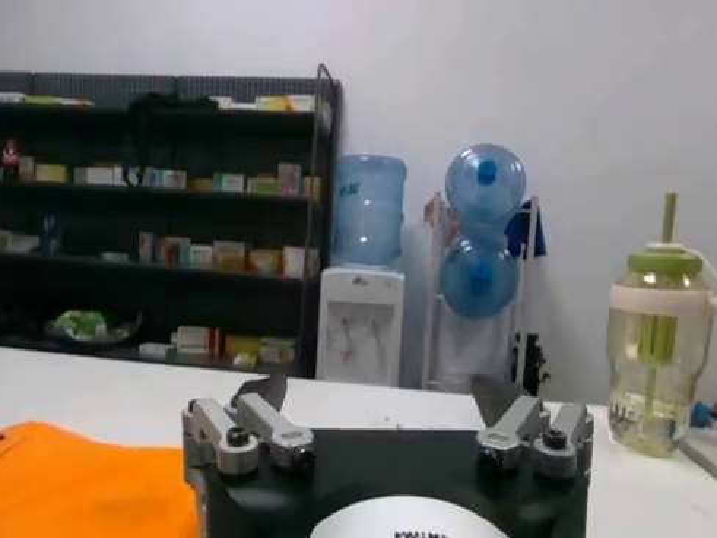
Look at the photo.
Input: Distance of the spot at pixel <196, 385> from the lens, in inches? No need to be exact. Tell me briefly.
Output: The camera sees the spot at pixel <196, 385> at a depth of 27 inches.
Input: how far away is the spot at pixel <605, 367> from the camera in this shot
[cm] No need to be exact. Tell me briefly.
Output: The spot at pixel <605, 367> has a depth from the camera of 197 centimetres.
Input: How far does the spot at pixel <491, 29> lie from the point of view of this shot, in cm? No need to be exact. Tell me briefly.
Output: The z-distance from the camera to the spot at pixel <491, 29> is 194 centimetres.
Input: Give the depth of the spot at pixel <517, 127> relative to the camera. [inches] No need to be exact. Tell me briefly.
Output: The range from the camera to the spot at pixel <517, 127> is 77 inches.
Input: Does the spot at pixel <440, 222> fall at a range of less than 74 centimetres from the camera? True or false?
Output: False
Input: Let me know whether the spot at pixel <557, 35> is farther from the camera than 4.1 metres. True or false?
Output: False
